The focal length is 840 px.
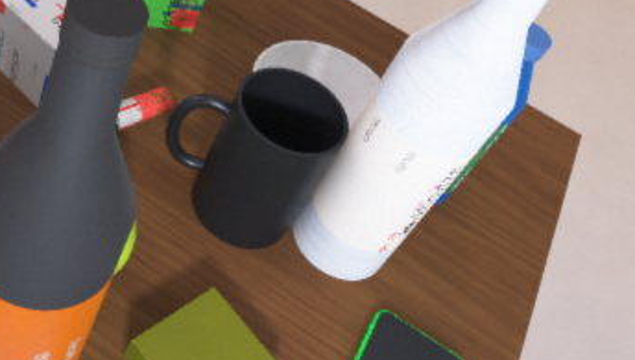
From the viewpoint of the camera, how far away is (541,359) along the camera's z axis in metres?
1.84

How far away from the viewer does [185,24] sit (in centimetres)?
74.0

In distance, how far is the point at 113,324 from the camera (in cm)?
54.8

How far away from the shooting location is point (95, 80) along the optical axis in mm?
293

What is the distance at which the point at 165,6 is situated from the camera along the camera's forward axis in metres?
0.72
